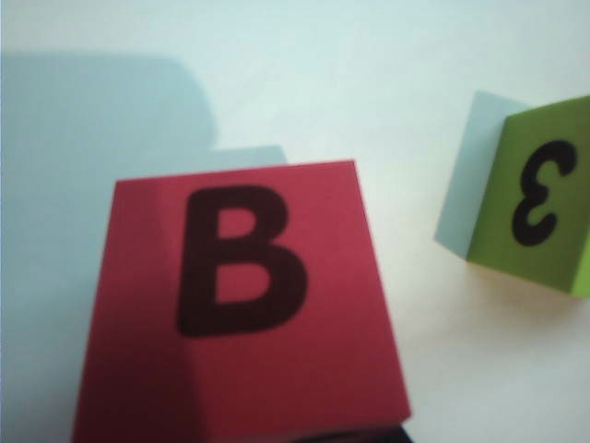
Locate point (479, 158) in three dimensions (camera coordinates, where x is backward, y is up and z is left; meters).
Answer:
(-0.143, 0.022, -0.060)

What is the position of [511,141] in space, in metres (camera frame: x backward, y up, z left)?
(-0.136, 0.026, -0.067)

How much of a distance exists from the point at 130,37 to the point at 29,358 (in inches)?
4.04

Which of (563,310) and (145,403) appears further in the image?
(563,310)

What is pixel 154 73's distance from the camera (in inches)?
4.99

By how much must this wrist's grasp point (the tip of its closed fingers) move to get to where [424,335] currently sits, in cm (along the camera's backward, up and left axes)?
(-5.0, -0.1, -5.1)

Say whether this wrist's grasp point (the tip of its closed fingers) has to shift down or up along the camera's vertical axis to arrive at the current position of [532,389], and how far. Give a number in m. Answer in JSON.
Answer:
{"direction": "down", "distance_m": 0.022}

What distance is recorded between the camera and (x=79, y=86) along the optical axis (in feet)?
0.409

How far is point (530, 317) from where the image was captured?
0.150 meters

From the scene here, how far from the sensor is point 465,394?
0.149m

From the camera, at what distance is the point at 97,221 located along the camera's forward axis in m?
0.129

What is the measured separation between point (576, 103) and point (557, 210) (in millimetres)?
29

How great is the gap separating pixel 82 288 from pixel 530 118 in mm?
147

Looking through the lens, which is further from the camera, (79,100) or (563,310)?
(563,310)

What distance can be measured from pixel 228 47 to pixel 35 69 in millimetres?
56

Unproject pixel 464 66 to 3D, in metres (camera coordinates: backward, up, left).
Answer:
(-0.139, 0.051, -0.053)

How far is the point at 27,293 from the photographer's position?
0.420 feet

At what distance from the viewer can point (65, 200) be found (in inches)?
5.00

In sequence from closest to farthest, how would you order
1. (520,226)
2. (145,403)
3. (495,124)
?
(145,403) → (520,226) → (495,124)

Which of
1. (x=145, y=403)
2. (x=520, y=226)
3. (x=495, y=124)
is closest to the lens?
(x=145, y=403)

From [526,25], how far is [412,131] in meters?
0.053

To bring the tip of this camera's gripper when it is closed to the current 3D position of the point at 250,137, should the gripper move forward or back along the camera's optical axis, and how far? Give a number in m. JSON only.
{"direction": "forward", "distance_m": 0.037}

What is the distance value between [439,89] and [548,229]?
0.188 feet

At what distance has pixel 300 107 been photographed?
133 mm

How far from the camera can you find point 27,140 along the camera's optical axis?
12.4 centimetres

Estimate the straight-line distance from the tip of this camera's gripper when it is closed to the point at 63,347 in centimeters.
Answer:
7.4

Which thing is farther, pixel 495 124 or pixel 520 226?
pixel 495 124
